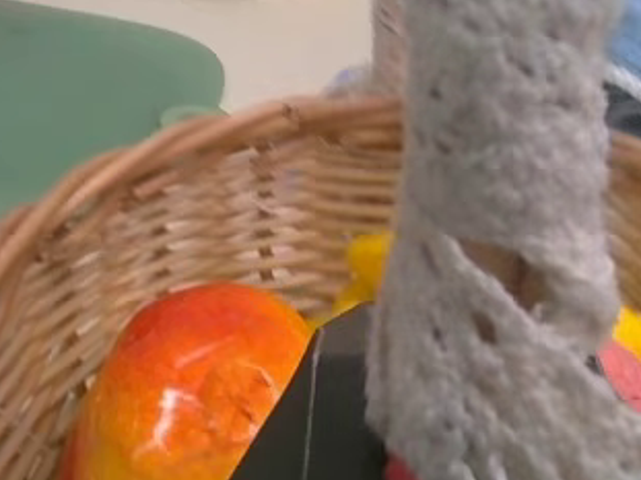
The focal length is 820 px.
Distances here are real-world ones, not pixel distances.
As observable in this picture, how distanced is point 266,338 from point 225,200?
3.16 inches

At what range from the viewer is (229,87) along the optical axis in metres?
0.469

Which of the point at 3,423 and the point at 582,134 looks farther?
the point at 3,423

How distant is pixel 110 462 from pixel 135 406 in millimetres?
11

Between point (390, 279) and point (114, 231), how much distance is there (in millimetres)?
170

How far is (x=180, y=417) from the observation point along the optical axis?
0.508ft

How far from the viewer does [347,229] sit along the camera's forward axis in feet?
0.836

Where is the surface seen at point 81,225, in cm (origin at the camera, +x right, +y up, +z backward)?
(-6.0, 0.4, -21.0)

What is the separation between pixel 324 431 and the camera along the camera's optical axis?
0.067 m

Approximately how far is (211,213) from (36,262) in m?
0.056

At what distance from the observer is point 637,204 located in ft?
0.784

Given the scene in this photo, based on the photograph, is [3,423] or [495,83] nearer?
[495,83]

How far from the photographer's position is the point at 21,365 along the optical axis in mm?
194

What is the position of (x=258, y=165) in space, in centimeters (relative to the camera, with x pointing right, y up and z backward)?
(-1.8, 2.2, -24.6)

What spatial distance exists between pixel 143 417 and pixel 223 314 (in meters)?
0.030

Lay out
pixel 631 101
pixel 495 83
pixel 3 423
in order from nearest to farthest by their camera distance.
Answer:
pixel 495 83 < pixel 3 423 < pixel 631 101

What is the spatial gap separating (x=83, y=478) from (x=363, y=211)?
12.8 cm

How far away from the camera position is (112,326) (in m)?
0.218

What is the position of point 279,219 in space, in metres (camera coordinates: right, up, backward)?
(-0.012, 0.006, -0.251)

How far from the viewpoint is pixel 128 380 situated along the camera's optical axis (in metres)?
0.162

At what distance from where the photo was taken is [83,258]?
0.695 feet

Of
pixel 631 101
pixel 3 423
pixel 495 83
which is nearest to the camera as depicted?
pixel 495 83
